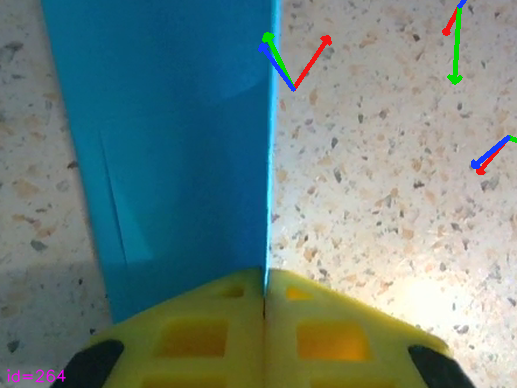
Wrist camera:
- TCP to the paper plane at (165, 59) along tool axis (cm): 3.4
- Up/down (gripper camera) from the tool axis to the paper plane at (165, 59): up
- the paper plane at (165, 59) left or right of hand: left
